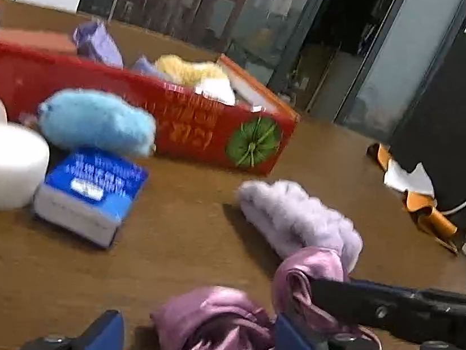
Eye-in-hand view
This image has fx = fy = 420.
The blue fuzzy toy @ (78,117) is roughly 38 millimeters across.
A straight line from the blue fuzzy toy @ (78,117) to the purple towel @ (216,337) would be 181 millimeters long.
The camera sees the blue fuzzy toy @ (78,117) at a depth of 272 millimeters.
